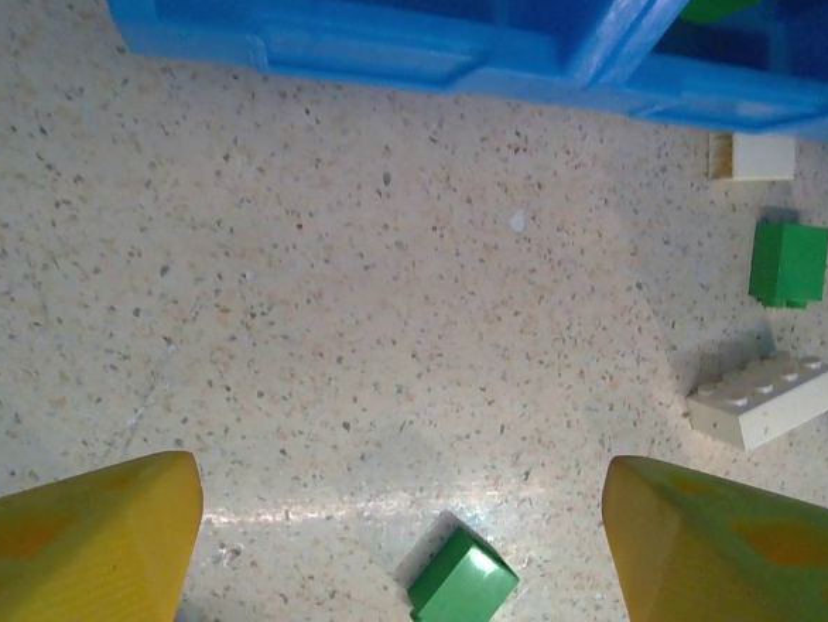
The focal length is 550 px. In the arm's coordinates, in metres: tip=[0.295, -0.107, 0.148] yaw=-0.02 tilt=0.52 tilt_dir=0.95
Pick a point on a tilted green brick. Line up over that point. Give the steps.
Tilted green brick: at (461, 580)
Where the gripper would land: (297, 349)
Error right in the picture: about 0.068 m
Error up in the picture: about -0.102 m
Picture right, in the arm's axes = (cos(yaw), sin(yaw)) = (cos(-0.02), sin(-0.02)) = (1.000, -0.020)
Picture up, in the arm's axes = (-sin(yaw), cos(yaw)) = (0.020, 1.000)
Move = error right * picture right + error up * picture up = 0.068 * (1.000, -0.020) + (-0.102) * (0.020, 1.000) = (0.066, -0.103) m
Target = tip + move = (0.295, -0.107) + (0.066, -0.103) = (0.361, -0.210) m
Distance to move = sqrt(0.066^2 + (-0.103)^2) = 0.122 m
Lined up to begin with (within 0.02 m)? 0.122 >= 0.02, so no
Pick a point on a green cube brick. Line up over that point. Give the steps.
Green cube brick: at (789, 262)
Where the gripper would land: (297, 349)
Error right in the picture: about 0.241 m
Error up in the picture: about 0.036 m
Picture right, in the arm's axes = (cos(yaw), sin(yaw)) = (cos(-0.02), sin(-0.02)) = (1.000, -0.020)
Picture up, in the arm's axes = (-sin(yaw), cos(yaw)) = (0.020, 1.000)
Move = error right * picture right + error up * picture up = 0.241 * (1.000, -0.020) + 0.036 * (0.020, 1.000) = (0.242, 0.031) m
Target = tip + move = (0.295, -0.107) + (0.242, 0.031) = (0.537, -0.076) m
Distance to move = sqrt(0.242^2 + 0.031^2) = 0.244 m
Lined up to begin with (within 0.02 m)? 0.244 >= 0.02, so no
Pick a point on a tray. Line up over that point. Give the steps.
Tray: at (366, 14)
Where the gripper would land: (297, 349)
Error right in the picture: about 0.014 m
Error up in the picture: about 0.112 m
Picture right, in the arm's axes = (cos(yaw), sin(yaw)) = (cos(-0.02), sin(-0.02)) = (1.000, -0.020)
Picture up, in the arm's axes = (-sin(yaw), cos(yaw)) = (0.020, 1.000)
Move = error right * picture right + error up * picture up = 0.014 * (1.000, -0.020) + 0.112 * (0.020, 1.000) = (0.016, 0.112) m
Target = tip + move = (0.295, -0.107) + (0.016, 0.112) = (0.311, 0.005) m
Distance to move = sqrt(0.016^2 + 0.112^2) = 0.113 m
Lined up to begin with (within 0.02 m)? 0.113 >= 0.02, so no
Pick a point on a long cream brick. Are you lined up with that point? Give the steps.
Long cream brick: at (763, 403)
Where the gripper would land: (297, 349)
Error right in the picture: about 0.211 m
Error up in the picture: about -0.030 m
Picture right, in the arm's axes = (cos(yaw), sin(yaw)) = (cos(-0.02), sin(-0.02)) = (1.000, -0.020)
Picture up, in the arm's axes = (-sin(yaw), cos(yaw)) = (0.020, 1.000)
Move = error right * picture right + error up * picture up = 0.211 * (1.000, -0.020) + (-0.030) * (0.020, 1.000) = (0.210, -0.034) m
Target = tip + move = (0.295, -0.107) + (0.210, -0.034) = (0.505, -0.141) m
Distance to move = sqrt(0.210^2 + (-0.034)^2) = 0.213 m
Lined up (within 0.02 m)? 0.213 >= 0.02, so no
